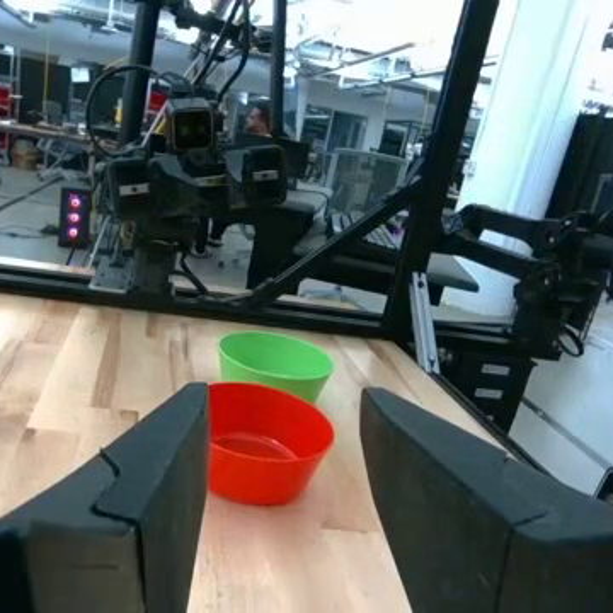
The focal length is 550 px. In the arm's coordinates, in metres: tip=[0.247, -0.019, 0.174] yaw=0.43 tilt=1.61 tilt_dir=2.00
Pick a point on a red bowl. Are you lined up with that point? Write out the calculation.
Red bowl: pixel (266, 445)
Going straight down, the gripper lands: below the picture
Offset right in the picture ≈ 0.043 m
Offset up in the picture ≈ 0.265 m
Picture right, in the arm's axes = (cos(yaw), sin(yaw)) = (cos(0.43), sin(0.43)) = (0.909, 0.417)
Picture up, in the arm's axes = (-sin(yaw), cos(yaw)) = (-0.417, 0.909)
Move = offset right * picture right + offset up * picture up = 0.043 * (0.909, 0.417) + 0.265 * (-0.417, 0.909) = (-0.071, 0.259) m
Goal = tip + move = (0.247, -0.019) + (-0.071, 0.259) = (0.176, 0.240) m
Distance to move = sqrt((-0.071)^2 + 0.259^2) = 0.269 m
Lined up (within 0.02 m)? 0.269 >= 0.02, so no
